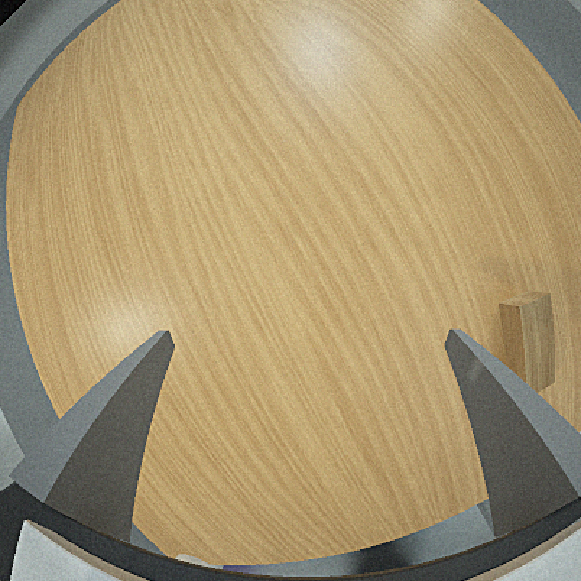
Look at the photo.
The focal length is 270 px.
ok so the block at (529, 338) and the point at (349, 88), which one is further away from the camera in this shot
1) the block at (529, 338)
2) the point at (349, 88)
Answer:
2
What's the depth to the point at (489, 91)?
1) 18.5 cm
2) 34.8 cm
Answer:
1
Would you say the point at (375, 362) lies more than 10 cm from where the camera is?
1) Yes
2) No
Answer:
1
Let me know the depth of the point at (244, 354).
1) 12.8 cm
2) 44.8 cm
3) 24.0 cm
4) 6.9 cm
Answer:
3
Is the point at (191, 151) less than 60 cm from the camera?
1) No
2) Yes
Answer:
2
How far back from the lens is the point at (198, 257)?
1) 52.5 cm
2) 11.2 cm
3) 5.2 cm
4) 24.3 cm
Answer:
4
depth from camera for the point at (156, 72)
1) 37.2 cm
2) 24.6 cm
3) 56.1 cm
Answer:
2
